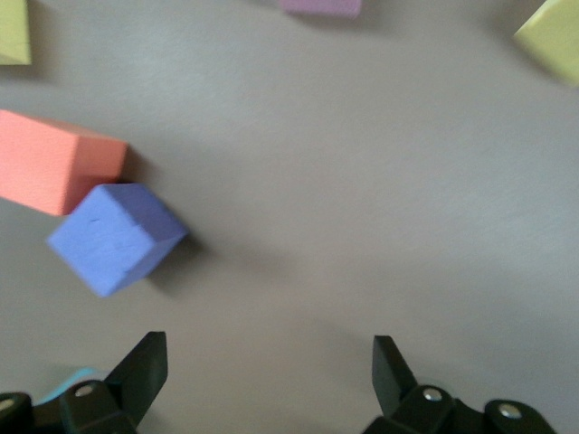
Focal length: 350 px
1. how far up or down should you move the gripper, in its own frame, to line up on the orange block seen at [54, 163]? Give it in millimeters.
up: 95mm
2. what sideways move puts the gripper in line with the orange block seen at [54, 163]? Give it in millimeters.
left: 155mm
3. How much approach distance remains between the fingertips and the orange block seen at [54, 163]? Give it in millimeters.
85mm
